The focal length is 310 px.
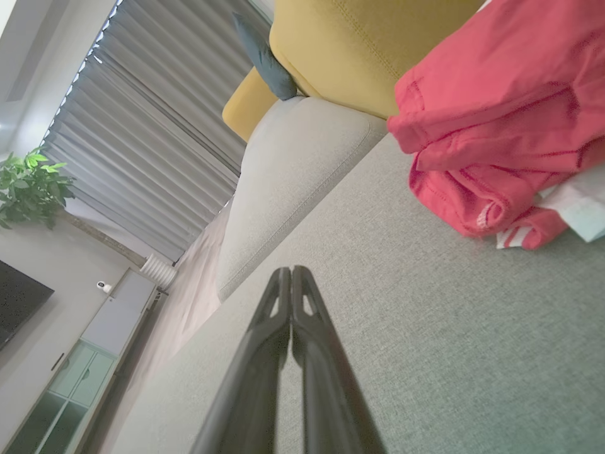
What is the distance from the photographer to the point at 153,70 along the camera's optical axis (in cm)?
333.8

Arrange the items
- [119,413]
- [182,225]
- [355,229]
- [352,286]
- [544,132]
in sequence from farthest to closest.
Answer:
[182,225], [119,413], [355,229], [352,286], [544,132]

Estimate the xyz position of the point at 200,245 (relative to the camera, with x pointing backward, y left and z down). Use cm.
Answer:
(-352.7, 118.1, 21.5)

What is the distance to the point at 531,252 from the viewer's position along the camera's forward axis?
0.166 m

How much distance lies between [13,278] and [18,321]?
426mm

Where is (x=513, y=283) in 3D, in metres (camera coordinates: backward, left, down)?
(-0.163, -0.110, 0.029)

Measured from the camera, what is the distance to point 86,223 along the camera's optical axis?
3307 mm

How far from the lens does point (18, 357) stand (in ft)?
6.651

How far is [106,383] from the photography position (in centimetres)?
205.7

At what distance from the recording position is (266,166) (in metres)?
1.032

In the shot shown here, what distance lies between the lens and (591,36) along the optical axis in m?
0.131

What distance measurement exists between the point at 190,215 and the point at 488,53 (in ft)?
13.526

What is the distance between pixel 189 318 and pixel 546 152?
2193 millimetres

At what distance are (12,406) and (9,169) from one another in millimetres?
2175

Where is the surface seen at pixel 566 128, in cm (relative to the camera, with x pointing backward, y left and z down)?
(-14.9, -12.3, -4.5)

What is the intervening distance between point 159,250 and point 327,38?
4.141 meters

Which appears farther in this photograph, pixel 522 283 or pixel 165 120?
pixel 165 120

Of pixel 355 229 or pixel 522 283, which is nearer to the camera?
pixel 522 283

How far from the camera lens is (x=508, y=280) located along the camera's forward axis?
165 millimetres

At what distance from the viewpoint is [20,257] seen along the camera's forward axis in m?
2.609

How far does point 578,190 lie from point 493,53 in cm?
8.3

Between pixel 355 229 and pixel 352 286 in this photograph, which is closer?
pixel 352 286

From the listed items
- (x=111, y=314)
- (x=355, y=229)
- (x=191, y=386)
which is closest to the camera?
(x=355, y=229)
